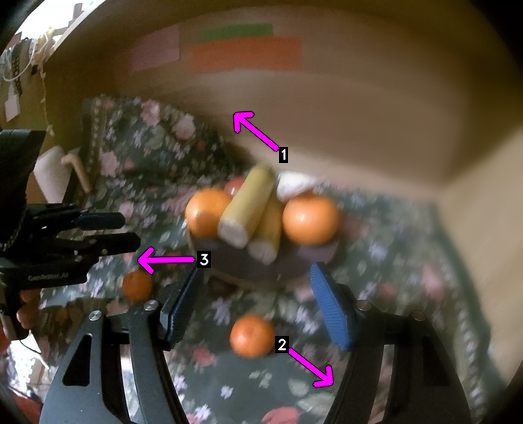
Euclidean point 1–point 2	41 cm
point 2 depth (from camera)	12 cm
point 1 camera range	34 cm
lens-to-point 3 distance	22 cm
